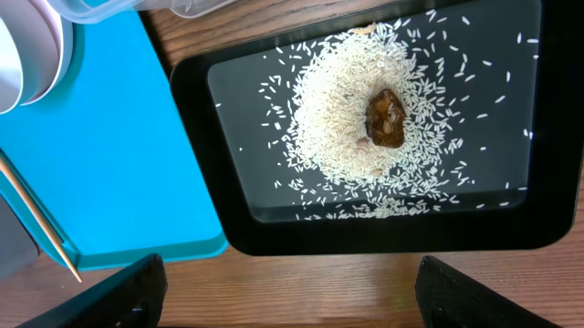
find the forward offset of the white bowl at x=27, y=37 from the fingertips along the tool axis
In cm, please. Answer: ~18.8cm
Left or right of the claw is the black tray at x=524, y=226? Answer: right
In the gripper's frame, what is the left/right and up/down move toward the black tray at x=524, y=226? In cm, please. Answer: right 18.8cm, down 7.3cm
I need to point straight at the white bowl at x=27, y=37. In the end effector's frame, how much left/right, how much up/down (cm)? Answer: left 21.5cm, up 6.5cm
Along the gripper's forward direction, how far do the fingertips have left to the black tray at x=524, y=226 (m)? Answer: ~0.122m
